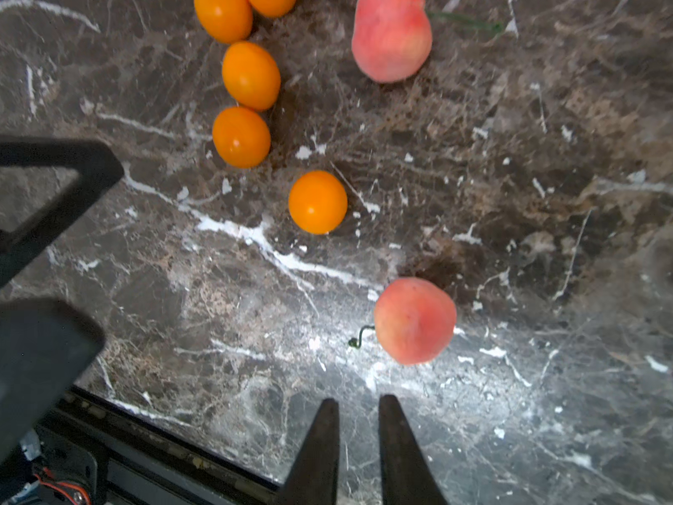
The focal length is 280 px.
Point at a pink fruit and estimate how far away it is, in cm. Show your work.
Location: (392, 39)
Edges: (352, 41), (432, 41)
Size in the image = 432 − 352 = 80 px
Real size ≈ 3.9 cm
Depth = focal length × real size / size in the image = 280 × 3.9 / 80 = 13.7 cm
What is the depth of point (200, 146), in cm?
20.5
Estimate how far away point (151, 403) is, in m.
0.24
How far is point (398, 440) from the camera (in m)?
0.07
